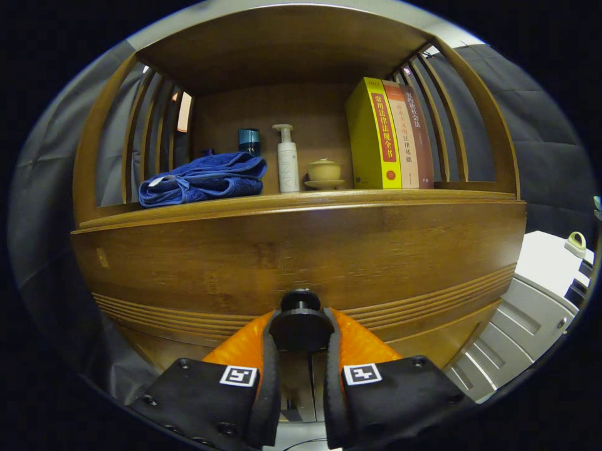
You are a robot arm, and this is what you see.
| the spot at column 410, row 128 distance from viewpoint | 34.7 cm |
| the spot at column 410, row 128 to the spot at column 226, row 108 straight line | 52.2 cm |
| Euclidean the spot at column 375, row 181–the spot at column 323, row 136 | 24.9 cm |
